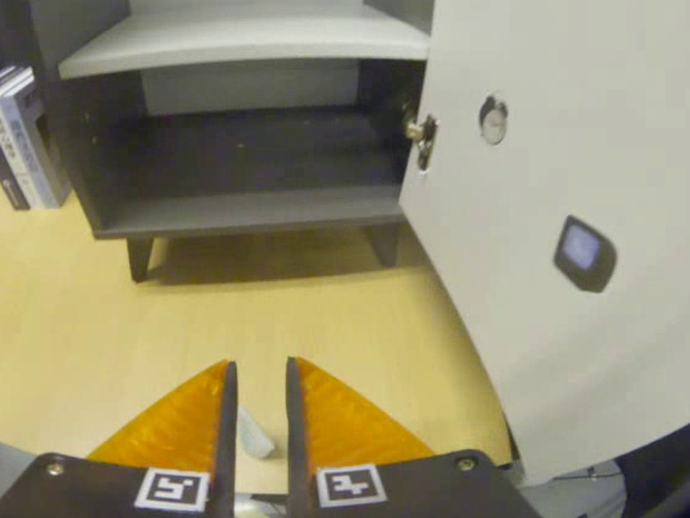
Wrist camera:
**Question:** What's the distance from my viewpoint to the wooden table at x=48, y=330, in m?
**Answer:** The wooden table at x=48, y=330 is at a depth of 0.368 m.

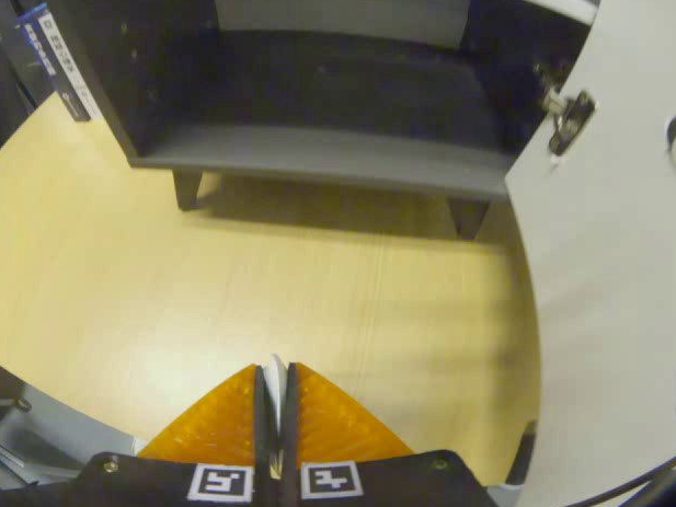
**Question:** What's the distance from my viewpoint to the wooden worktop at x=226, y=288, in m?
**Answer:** The wooden worktop at x=226, y=288 is at a depth of 0.338 m.

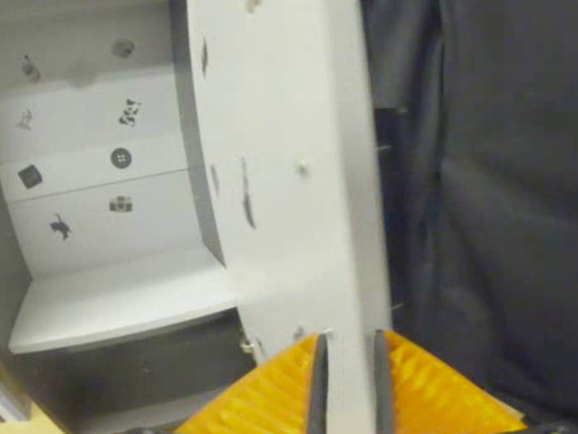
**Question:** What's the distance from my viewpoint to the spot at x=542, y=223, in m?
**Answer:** The spot at x=542, y=223 is at a depth of 0.962 m.

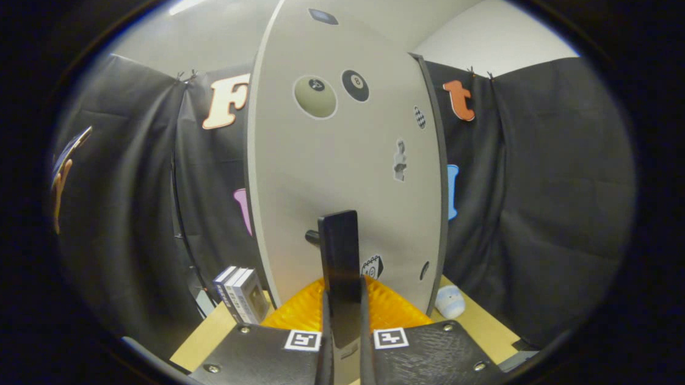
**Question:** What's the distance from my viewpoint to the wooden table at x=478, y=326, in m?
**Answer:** The wooden table at x=478, y=326 is at a depth of 0.452 m.

